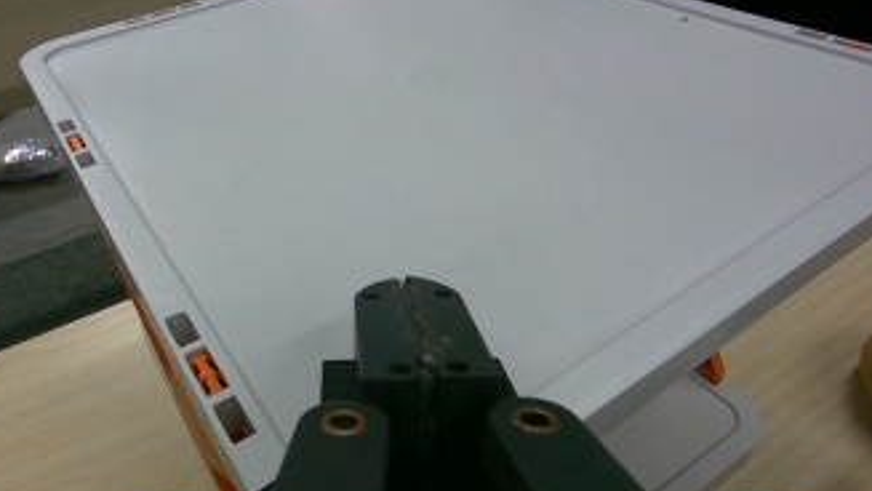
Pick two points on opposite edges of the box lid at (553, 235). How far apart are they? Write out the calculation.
Actual span ≈ 16.0 cm
Endpoints: (106, 224), (845, 243)
Span in the image = sqrt((845 - 106)^2 + (243 - 224)^2) = 739 px
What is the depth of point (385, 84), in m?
0.20
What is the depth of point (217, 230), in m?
0.14
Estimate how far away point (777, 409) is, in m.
0.29
